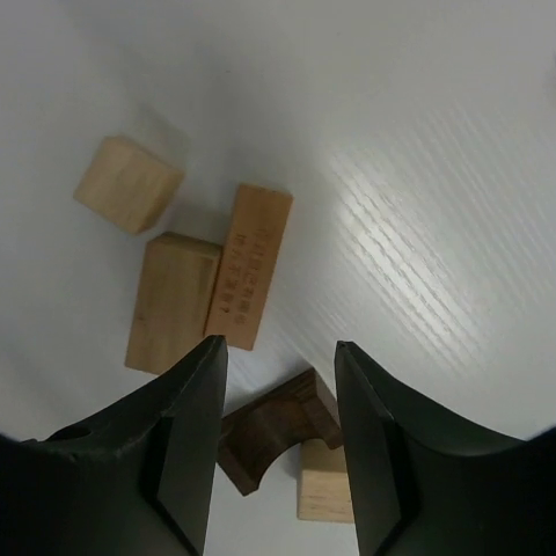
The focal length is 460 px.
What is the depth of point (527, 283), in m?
0.22
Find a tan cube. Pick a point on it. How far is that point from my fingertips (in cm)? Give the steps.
Where the fingertips would meet: pixel (276, 350), depth: about 14.9 cm
Tan cube: pixel (126, 185), depth: about 18.4 cm
Forward = object depth - fingertip depth = 18.4 - 14.9 = 3.5 cm
Right of the fingertips: about -6.1 cm
Down from the fingertips: about -6.1 cm
Straight-line distance = sqrt(forward^2 + right^2 + down^2) = sqrt(3.5^2 + (-6.1)^2 + (-6.1)^2) = 9.3 cm
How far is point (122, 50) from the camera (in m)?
0.20
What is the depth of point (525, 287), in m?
0.22
